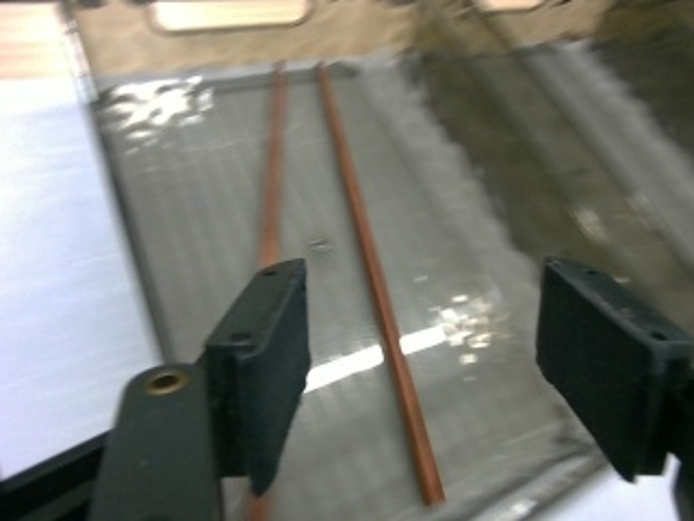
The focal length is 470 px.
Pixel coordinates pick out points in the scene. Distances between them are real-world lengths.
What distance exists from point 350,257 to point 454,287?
0.179ft

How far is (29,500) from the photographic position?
2.38 inches

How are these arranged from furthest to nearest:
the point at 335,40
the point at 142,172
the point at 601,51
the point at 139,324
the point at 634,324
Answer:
the point at 601,51 → the point at 335,40 → the point at 142,172 → the point at 139,324 → the point at 634,324

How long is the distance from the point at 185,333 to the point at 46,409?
5.3cm

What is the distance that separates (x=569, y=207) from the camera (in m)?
0.177

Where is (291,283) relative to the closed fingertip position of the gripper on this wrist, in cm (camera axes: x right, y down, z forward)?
(-2.9, -0.3, -2.2)

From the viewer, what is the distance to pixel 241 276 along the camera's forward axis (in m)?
0.218

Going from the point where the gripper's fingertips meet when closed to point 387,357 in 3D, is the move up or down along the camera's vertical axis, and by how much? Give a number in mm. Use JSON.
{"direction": "down", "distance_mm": 35}

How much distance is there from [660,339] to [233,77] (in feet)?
0.890

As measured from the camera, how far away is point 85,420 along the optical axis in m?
0.179

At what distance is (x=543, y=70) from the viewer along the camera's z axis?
13.82 inches

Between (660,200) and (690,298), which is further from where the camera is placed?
(660,200)

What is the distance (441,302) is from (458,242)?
40 millimetres

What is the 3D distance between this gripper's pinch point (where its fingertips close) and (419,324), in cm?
11.1

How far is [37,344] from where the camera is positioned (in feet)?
0.625

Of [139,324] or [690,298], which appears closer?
[690,298]

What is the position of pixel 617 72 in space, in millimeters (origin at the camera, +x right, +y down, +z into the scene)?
(204, -142, 338)

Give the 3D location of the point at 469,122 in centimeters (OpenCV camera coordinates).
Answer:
(5.8, -6.5, 21.9)

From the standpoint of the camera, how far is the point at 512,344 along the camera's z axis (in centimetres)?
22.3

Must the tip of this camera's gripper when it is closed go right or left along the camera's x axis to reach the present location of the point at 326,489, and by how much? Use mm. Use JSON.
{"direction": "left", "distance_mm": 27}

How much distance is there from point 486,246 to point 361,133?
0.339 feet

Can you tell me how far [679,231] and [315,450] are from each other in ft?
0.873

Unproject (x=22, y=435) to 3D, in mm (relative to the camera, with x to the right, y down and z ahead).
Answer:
(-113, 61, 173)

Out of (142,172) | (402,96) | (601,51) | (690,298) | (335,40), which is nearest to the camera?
(690,298)

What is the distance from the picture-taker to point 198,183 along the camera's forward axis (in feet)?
0.789

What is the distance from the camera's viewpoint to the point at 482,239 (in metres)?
0.233

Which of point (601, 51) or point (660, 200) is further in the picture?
point (601, 51)
